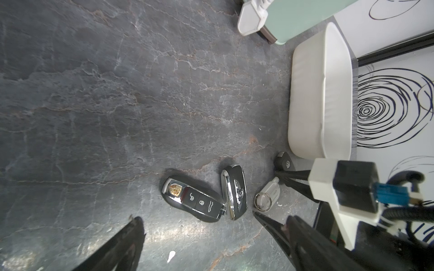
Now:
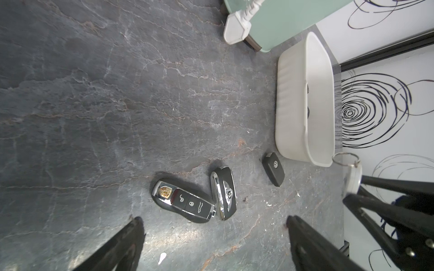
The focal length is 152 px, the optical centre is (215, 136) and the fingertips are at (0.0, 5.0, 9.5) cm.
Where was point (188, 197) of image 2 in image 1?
[198, 195]
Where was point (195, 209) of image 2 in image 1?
[205, 208]
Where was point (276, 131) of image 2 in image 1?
[289, 128]
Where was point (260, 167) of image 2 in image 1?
[271, 166]
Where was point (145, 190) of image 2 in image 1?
[155, 187]
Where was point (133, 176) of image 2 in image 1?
[143, 172]
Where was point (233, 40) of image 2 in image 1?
[247, 31]
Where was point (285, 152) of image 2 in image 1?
[298, 150]
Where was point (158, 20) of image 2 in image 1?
[169, 9]
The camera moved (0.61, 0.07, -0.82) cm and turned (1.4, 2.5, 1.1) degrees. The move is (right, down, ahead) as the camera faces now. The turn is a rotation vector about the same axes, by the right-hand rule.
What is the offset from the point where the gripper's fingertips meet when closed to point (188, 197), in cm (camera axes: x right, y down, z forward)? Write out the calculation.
Same point in image 1: (198, 195)
Lens distortion: small
Without the rotation = (198, 195) rotated by (-1.4, -2.5, -1.1) degrees = (192, 200)
Disparity in x = 192 - 188 = 4 px, too small to triangulate
Estimated depth ≈ 16.4 cm
Right of the camera ≈ -2.9 cm
Down from the camera ≈ 6.1 cm
From the fingertips = (right, down, depth) - fingertips = (-2.9, 6.1, 16.4) - (0.0, 5.0, 9.5) = (-2.9, 1.1, 6.9) cm
If I closed now, would that point be between the fingertips? no
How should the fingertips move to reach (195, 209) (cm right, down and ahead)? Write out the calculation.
Same point in image 1: (205, 208)
Lens distortion: small
Without the rotation = (205, 208) rotated by (-1.4, -2.5, -1.1) degrees = (200, 213)
Disparity in x = 200 - 195 = 5 px, too small to triangulate
Estimated depth ≈ 16.7 cm
Right of the camera ≈ -2.2 cm
Down from the camera ≈ 7.5 cm
From the fingertips = (right, down, depth) - fingertips = (-2.2, 7.5, 16.7) - (0.0, 5.0, 9.5) = (-2.2, 2.5, 7.2) cm
If I closed now, would that point be between the fingertips? no
